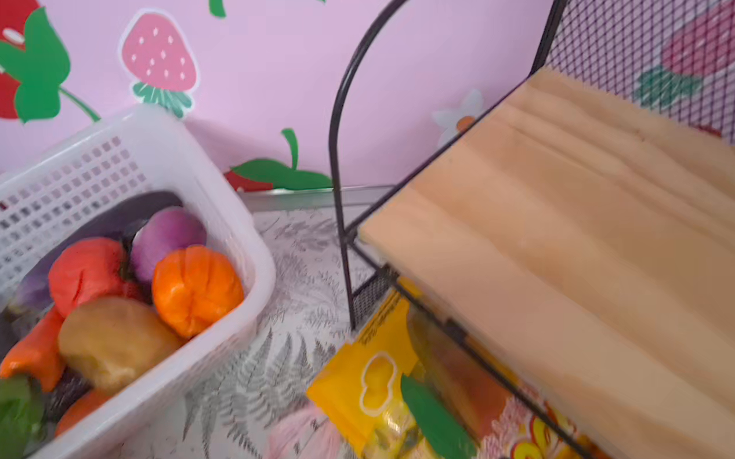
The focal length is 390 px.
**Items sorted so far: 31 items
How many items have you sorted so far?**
I have sorted 31 items so far.

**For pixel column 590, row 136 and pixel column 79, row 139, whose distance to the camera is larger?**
pixel column 79, row 139

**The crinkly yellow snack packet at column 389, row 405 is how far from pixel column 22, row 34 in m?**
0.407 m

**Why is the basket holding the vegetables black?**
The basket isn't black; it is white.

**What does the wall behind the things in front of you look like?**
It is pink and decorated with strawberries, green leaves and a white flower.

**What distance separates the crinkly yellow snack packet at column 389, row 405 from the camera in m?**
0.229 m

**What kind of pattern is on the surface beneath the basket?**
It has a grey, fern-like leaf pattern on a white background.

